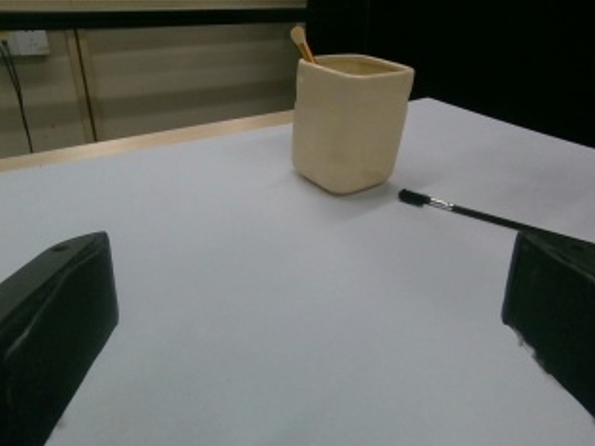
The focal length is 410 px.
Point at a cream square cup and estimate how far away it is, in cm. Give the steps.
Location: (350, 123)
Opposite edges: (293, 118), (402, 130)
Span in the image = √((402 - 293)² + (130 - 118)²) = 110 px
Actual span ≈ 9.9 cm
Depth = focal length × actual span / span in the image = 410 × 9.9 / 110 = 36.9 cm
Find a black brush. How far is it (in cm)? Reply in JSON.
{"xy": [473, 214], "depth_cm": 35.9}
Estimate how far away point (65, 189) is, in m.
0.369
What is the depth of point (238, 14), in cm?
117.2
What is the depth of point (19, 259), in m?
0.282
